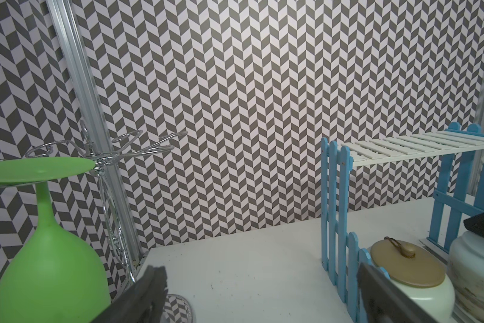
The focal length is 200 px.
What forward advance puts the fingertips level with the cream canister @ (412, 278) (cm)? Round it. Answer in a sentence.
Along the gripper's pointing direction, the cream canister @ (412, 278) lies ahead of the fingertips by 13 cm.

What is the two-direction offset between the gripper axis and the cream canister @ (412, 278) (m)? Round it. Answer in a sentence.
The in-plane displacement from the gripper axis to the cream canister @ (412, 278) amounts to 0.24 m to the right and 0.20 m down.

